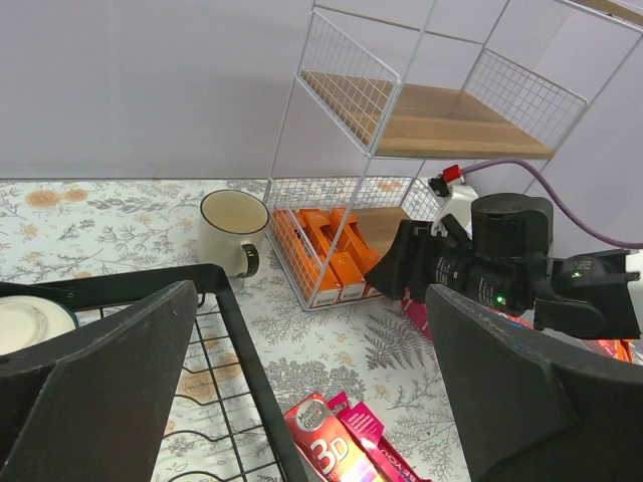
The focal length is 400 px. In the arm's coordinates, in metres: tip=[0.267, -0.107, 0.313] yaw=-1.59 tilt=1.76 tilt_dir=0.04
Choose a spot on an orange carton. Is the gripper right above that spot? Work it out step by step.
Orange carton: at (345, 268)
Where the gripper would land: below the picture
Offset right in the picture ~ 0.115 m
Offset up in the picture ~ 0.298 m
Picture right, in the arm's axes = (cos(yaw), sin(yaw)) = (cos(-1.59), sin(-1.59)) = (-0.019, -1.000)
Picture up, in the arm's axes = (-sin(yaw), cos(yaw)) = (1.000, -0.019)
Move = offset right * picture right + offset up * picture up = 0.115 * (-0.019, -1.000) + 0.298 * (1.000, -0.019) = (0.296, -0.121) m
New position = tip + move = (0.267, -0.107) + (0.296, -0.121) = (0.563, -0.228) m
Distance to move = sqrt(0.296**2 + (-0.121)**2) = 0.320 m
Lined up (within 0.02 m)? 0.320 >= 0.02, so no
